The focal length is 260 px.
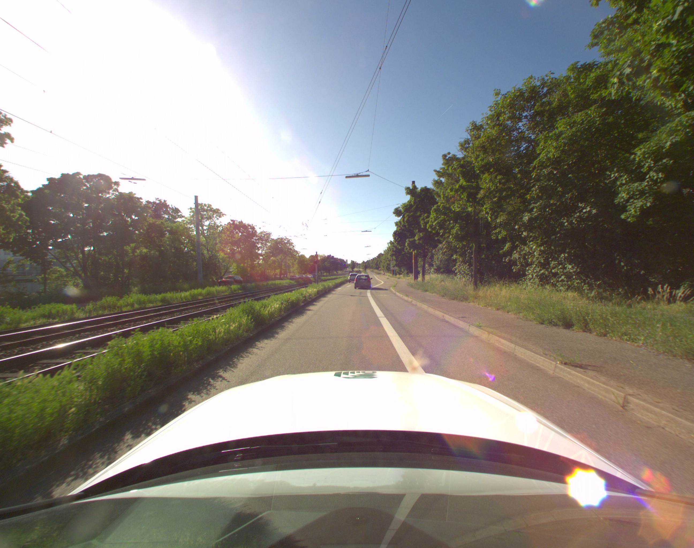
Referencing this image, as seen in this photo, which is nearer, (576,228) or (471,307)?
(471,307)

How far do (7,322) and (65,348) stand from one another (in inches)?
198

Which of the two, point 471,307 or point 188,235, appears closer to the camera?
point 471,307

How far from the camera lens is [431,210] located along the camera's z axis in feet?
46.1

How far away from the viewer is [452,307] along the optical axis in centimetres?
1039

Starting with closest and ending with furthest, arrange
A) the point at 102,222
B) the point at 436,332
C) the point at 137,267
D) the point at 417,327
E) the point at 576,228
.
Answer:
the point at 436,332 → the point at 417,327 → the point at 576,228 → the point at 102,222 → the point at 137,267

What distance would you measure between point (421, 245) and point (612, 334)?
17030 mm

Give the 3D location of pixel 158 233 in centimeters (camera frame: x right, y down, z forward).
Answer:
(-2038, -401, 2732)

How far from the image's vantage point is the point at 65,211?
21.8 metres

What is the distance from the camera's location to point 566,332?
227 inches

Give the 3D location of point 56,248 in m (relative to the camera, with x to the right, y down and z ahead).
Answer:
(-26.55, -2.10, 23.36)

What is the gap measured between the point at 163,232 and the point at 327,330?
29668mm

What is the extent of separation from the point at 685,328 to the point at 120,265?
37.5m

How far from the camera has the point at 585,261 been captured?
11.6 metres

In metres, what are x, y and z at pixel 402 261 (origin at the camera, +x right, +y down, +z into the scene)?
(10.99, -2.38, 56.60)

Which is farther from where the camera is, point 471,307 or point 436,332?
point 471,307

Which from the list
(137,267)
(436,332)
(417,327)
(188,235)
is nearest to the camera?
(436,332)

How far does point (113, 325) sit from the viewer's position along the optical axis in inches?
330

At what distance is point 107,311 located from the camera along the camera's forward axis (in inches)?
421

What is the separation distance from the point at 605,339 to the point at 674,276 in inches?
260

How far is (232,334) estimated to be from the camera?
5.58 meters

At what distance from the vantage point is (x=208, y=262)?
1629 inches

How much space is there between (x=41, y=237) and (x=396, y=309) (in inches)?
1108
